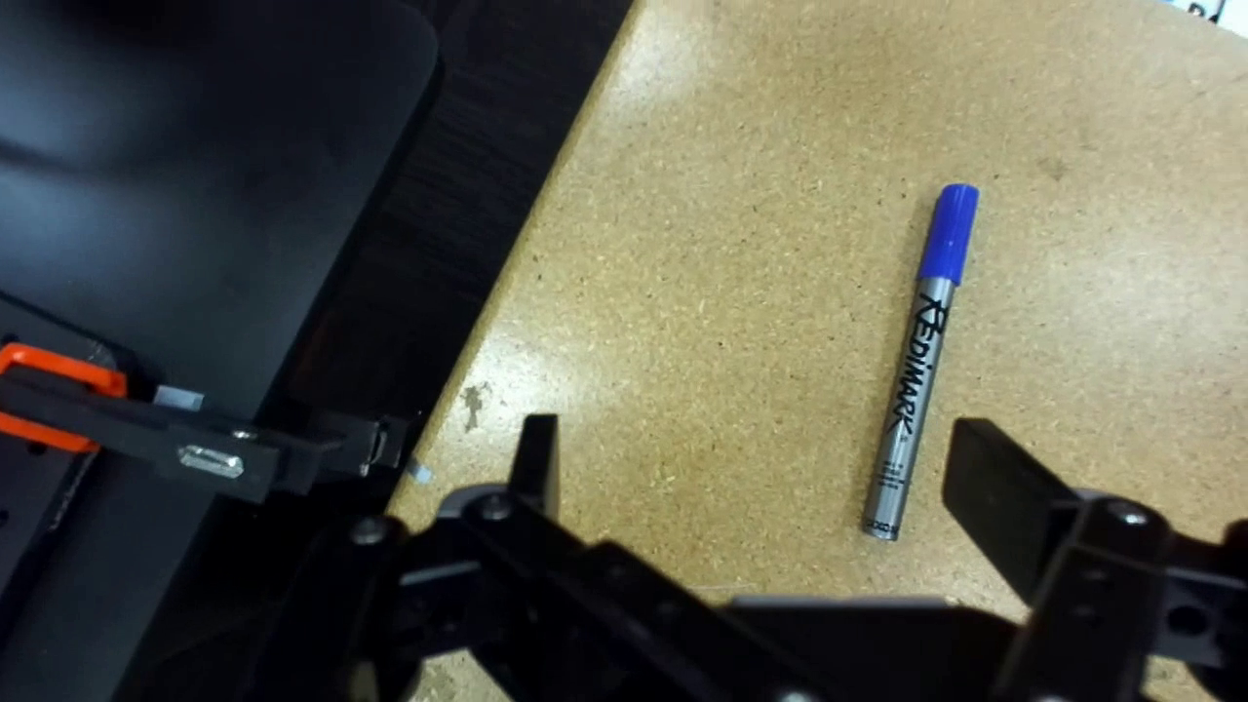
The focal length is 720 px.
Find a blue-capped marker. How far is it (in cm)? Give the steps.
Position in the image: (919, 364)
Endpoints: (880, 538), (961, 184)
Size in pixels = √((961 - 880)² + (538 - 184)²) = 363 px
Actual size ≈ 16.6 cm
Distance = focal length × actual size / size in pixels = 720 × 16.6 / 363 = 32.9 cm
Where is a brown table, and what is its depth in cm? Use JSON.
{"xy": [682, 263], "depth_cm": 33.5}
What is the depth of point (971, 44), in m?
0.35
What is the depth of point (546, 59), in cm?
109.1
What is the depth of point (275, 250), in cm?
25.3
